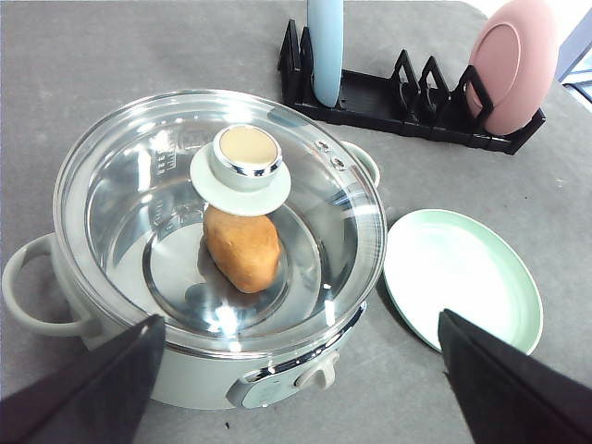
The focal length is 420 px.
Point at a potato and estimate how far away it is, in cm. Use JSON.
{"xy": [243, 244], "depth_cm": 34.0}
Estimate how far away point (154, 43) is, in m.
0.633
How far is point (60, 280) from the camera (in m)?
0.273
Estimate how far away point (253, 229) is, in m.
0.343
